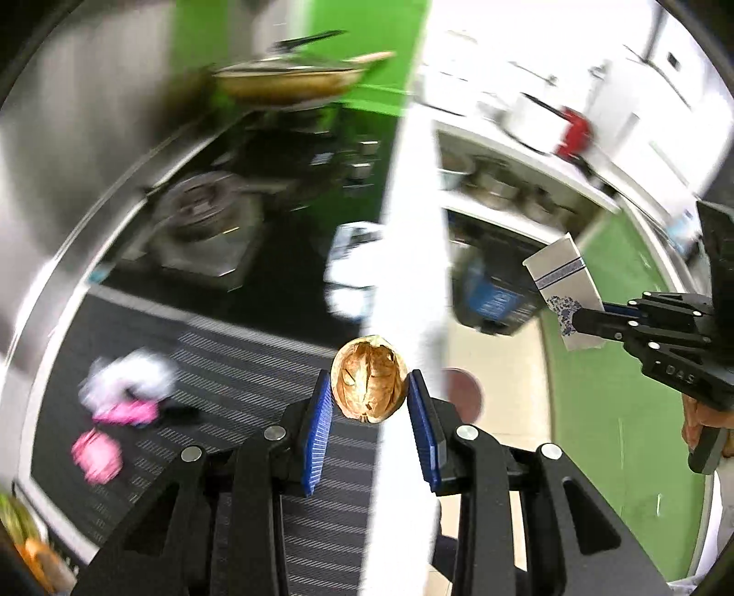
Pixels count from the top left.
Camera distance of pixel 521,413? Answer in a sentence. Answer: Pixel 521,413 sits 108.2 cm from the camera.
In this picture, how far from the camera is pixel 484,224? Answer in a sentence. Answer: Pixel 484,224 lies at roughly 114.5 cm from the camera.
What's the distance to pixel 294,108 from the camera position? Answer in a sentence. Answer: The depth at pixel 294,108 is 44.3 cm.
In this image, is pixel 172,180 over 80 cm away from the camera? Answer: no
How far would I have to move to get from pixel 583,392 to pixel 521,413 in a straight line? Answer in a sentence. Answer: The vector from pixel 583,392 to pixel 521,413 has a length of 30.6 cm.
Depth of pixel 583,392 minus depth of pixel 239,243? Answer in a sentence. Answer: Behind pixel 239,243, at a greater camera distance, sits pixel 583,392, by 58.7 cm.
